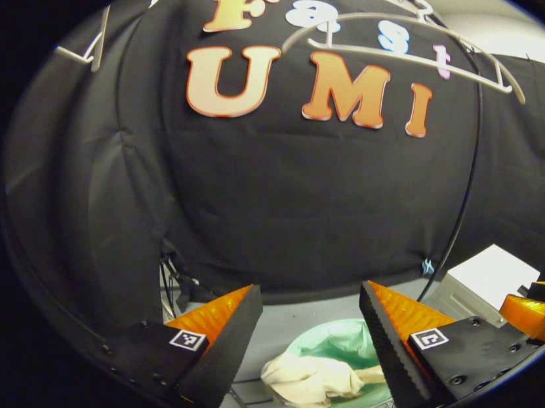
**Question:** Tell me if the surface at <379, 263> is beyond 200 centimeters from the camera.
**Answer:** no

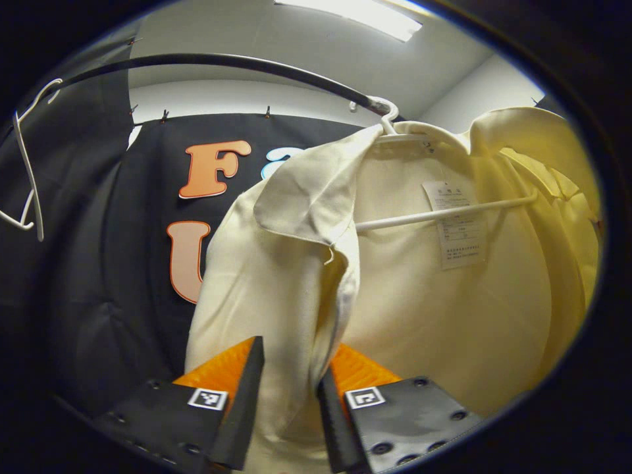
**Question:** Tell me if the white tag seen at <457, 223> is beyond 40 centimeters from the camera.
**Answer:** no

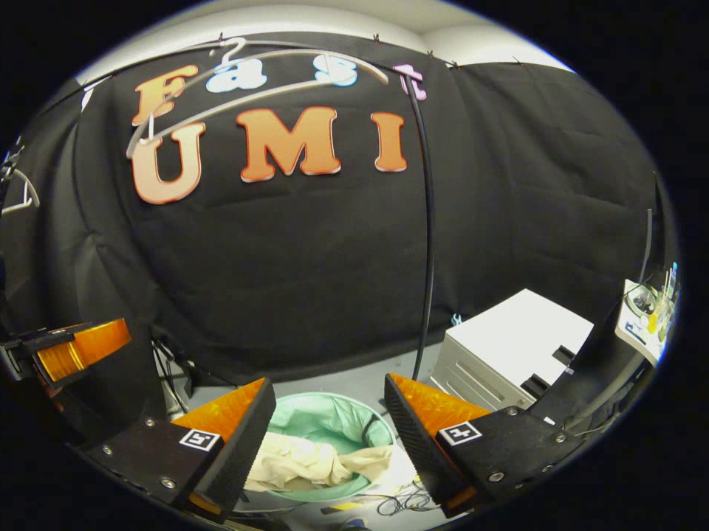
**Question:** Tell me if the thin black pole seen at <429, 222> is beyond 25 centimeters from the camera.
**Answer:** yes

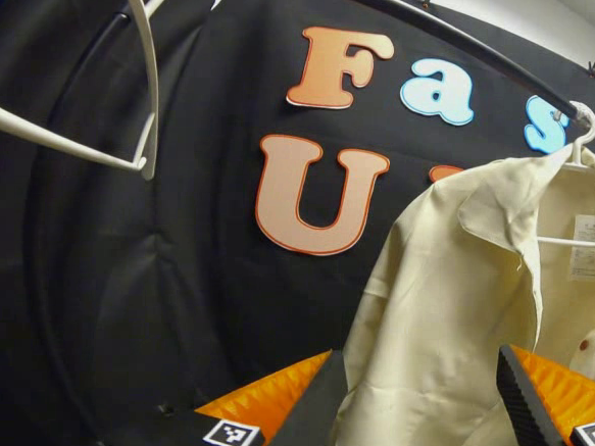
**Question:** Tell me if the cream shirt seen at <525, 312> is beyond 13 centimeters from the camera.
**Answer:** yes

